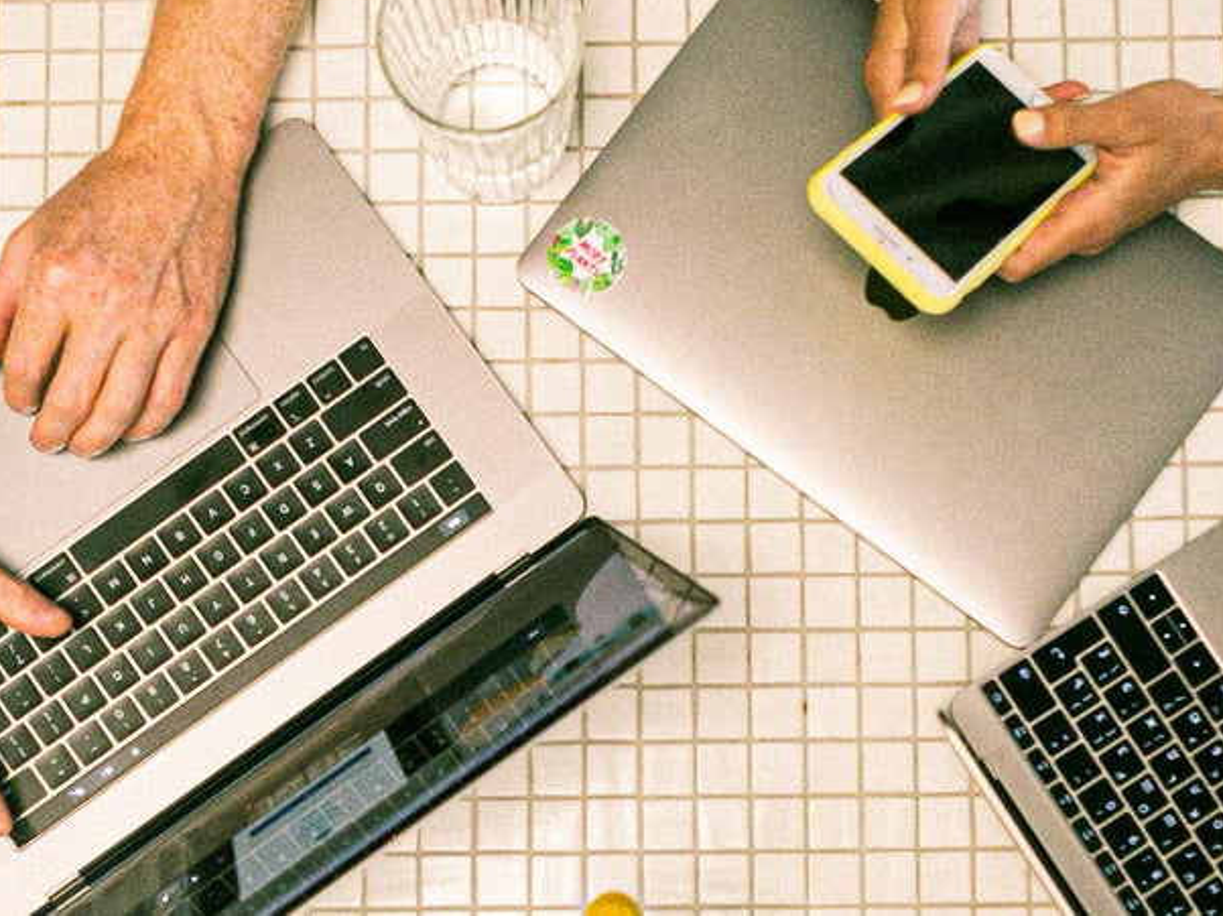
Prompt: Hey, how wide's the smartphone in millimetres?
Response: Maybe 81 millimeters.

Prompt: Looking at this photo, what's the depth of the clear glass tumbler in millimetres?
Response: It's 874 millimeters away.

